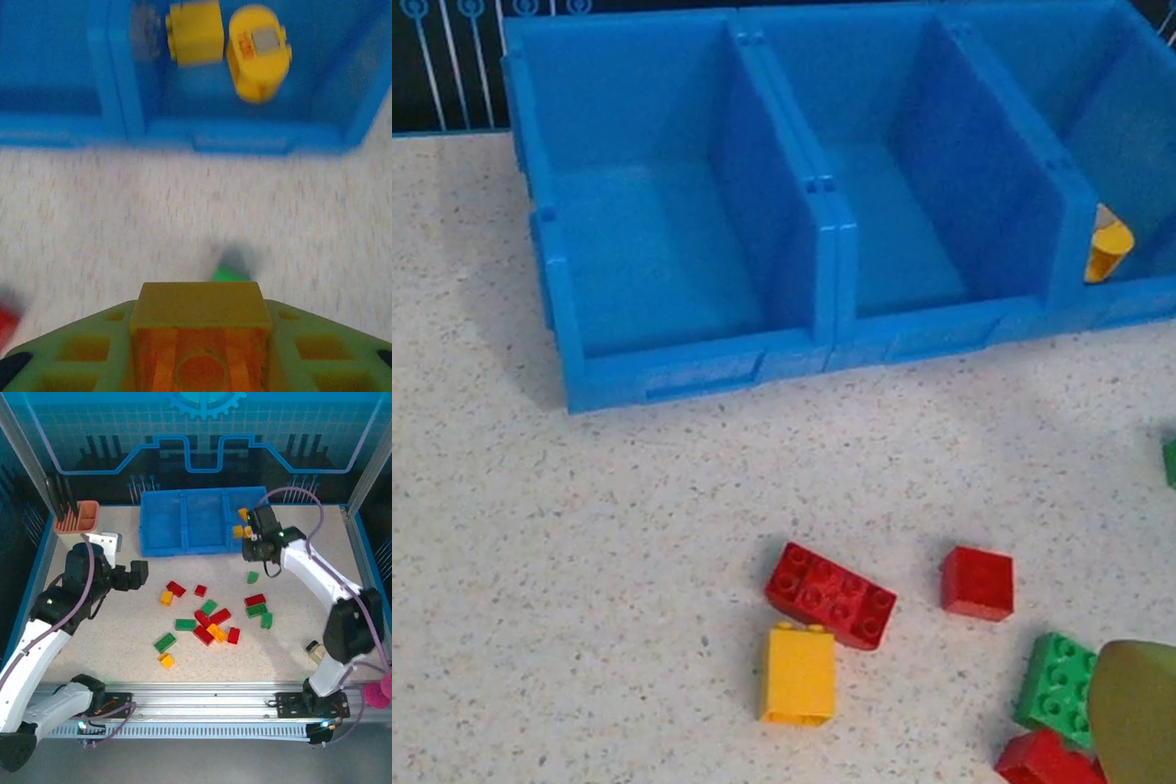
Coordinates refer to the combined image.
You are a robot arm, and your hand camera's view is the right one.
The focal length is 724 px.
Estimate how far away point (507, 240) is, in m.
0.497
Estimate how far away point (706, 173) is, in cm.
54.3
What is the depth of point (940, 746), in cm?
35.8
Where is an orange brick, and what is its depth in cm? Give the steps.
Pixel: (796, 674)
Opposite edges: (799, 627), (799, 726)
Size in the image = 726 - 627 = 99 px
Actual size ≈ 4.5 cm
Depth = focal length * actual size / size in the image = 724 * 4.5 / 99 = 32.9 cm
